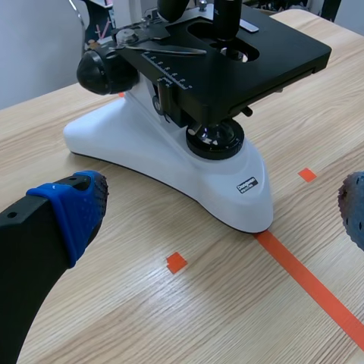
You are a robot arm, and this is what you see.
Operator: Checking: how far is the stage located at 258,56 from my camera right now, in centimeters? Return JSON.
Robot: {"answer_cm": 24.6}
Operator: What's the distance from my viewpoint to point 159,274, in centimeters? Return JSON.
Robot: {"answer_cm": 31.4}
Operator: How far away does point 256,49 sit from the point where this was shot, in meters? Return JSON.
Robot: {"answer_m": 0.250}
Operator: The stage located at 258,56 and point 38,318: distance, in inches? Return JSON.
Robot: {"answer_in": 12.4}
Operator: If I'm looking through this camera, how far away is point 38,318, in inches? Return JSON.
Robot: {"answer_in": 11.4}
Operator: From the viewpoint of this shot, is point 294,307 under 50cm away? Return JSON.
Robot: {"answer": true}
